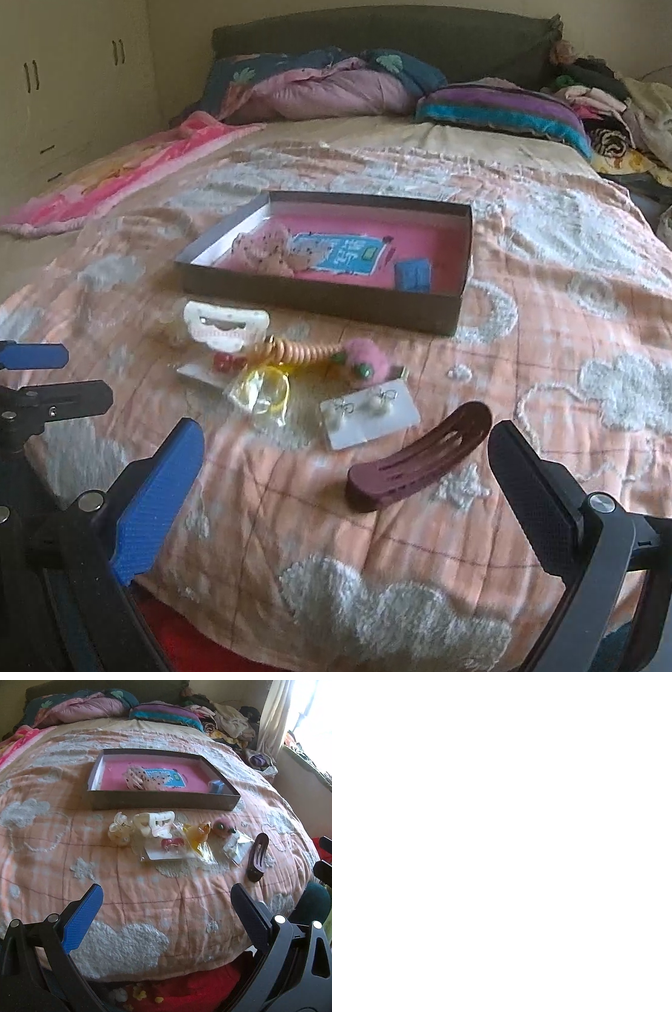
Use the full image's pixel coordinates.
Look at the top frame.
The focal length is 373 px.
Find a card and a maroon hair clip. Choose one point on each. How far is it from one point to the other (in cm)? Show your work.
Card: at (370, 417), depth: about 25.3 cm
Maroon hair clip: at (419, 457), depth: about 22.9 cm
Offset in the image plane: about 3.7 cm
Depth offset = 25.3 - 22.9 = 2.4 cm
Total distance = sqrt(offset in the image plane^2 + depth offset^2) = sqrt(3.7^2 + 2.4^2) = 4.4 cm
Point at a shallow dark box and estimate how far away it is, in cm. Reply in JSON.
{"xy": [325, 296], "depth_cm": 33.1}
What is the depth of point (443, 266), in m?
0.401
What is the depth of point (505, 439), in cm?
10.2
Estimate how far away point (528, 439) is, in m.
0.233
